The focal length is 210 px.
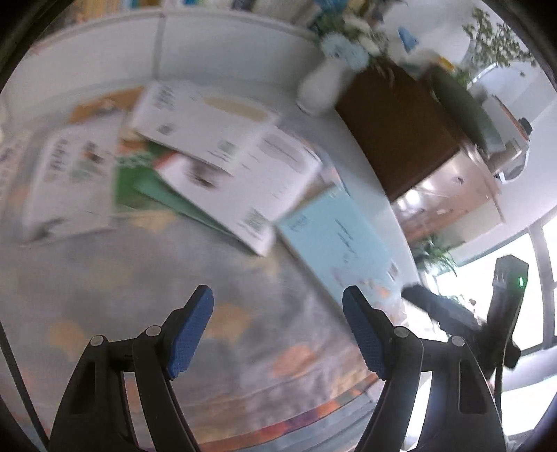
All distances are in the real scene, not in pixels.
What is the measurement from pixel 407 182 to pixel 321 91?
27.6 centimetres

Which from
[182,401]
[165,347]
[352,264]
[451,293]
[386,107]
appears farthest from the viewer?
[451,293]

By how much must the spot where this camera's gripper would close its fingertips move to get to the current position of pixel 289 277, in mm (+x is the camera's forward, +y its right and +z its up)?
(121, 16, -19)

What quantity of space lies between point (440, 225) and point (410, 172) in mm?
966

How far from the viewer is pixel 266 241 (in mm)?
251

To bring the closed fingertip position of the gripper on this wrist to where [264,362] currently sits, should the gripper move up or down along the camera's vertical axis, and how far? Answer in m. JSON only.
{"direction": "down", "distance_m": 0.105}

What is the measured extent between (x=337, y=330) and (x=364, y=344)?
19.0cm

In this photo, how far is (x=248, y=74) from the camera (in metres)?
0.419

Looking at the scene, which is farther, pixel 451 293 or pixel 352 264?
pixel 451 293

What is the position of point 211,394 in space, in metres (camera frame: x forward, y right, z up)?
(0.163, -0.066, -0.165)

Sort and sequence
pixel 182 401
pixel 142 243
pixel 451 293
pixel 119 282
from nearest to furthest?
pixel 182 401 < pixel 119 282 < pixel 142 243 < pixel 451 293

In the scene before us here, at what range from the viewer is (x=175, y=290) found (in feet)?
0.649

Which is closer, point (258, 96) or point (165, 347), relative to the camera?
point (165, 347)

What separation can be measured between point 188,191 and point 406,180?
0.418 m

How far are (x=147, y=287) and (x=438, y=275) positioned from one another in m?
1.896

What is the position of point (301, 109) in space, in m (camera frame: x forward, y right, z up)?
(0.454, 0.061, 0.294)

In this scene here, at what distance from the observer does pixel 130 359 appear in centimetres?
5.8

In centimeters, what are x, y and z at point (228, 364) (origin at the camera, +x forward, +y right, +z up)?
(18.5, -4.9, -13.6)

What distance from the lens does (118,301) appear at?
167 millimetres

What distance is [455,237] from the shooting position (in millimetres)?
1173

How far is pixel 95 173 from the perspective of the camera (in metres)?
0.190

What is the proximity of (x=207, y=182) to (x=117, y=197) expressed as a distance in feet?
0.384

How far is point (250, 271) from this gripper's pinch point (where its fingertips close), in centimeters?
11.1

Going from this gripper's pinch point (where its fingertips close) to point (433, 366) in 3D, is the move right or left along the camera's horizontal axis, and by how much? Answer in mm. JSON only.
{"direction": "right", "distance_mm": 57}

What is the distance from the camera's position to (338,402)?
0.201 meters

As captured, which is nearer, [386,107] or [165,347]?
[165,347]

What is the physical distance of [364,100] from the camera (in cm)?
44.8
